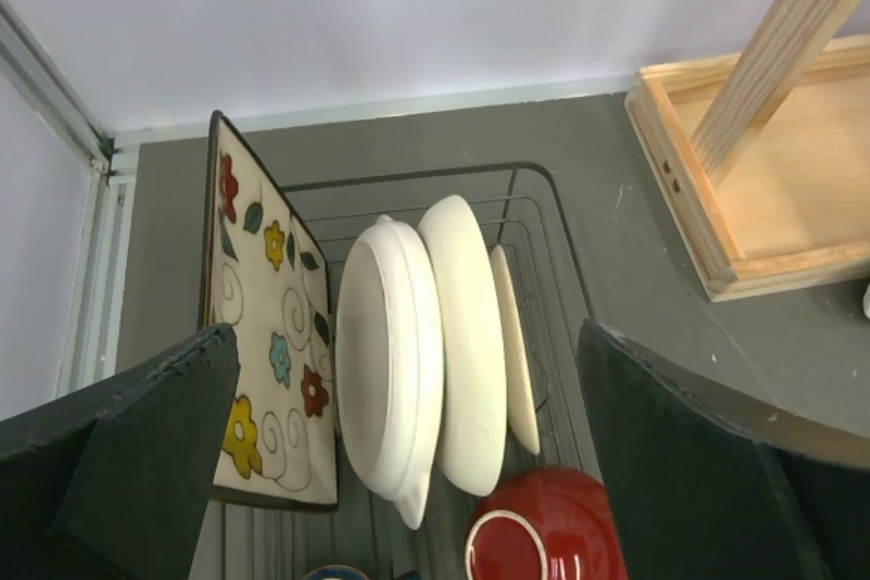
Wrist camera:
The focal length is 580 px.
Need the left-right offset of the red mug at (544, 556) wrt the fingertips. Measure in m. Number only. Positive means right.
+0.081
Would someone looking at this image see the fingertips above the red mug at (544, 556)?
yes
